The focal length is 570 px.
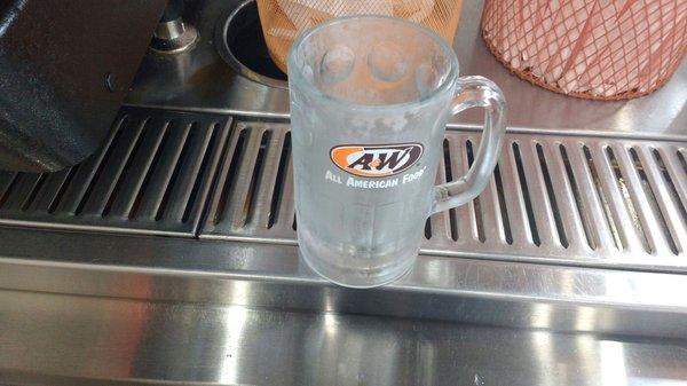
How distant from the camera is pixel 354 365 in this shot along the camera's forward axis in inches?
15.2

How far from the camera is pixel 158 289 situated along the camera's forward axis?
406 millimetres

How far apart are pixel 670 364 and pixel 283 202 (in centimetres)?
30

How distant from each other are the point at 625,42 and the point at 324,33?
28 centimetres

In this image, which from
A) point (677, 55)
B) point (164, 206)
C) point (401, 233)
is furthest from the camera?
point (677, 55)

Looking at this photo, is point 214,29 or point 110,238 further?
point 214,29

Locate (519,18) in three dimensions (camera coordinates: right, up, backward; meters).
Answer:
(0.16, 0.16, -0.51)

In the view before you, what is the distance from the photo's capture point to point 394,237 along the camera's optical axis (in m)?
0.36

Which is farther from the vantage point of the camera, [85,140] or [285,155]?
[285,155]

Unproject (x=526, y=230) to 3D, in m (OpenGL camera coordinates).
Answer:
(0.13, -0.03, -0.42)

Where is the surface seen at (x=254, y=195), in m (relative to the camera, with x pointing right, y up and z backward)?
(-0.07, 0.00, -0.44)

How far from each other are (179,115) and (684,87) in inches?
18.8

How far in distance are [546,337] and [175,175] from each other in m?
0.31

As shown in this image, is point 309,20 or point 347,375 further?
point 309,20

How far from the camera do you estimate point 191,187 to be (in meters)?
0.44

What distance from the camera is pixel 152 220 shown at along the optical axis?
42 centimetres

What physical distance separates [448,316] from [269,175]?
0.18m

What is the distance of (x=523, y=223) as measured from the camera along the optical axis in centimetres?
42

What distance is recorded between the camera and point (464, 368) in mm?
385

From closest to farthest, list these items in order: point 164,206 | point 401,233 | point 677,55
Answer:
point 401,233 → point 164,206 → point 677,55

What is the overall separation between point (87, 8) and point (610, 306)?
0.39 metres

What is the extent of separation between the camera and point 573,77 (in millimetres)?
517

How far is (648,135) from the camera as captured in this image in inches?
19.4
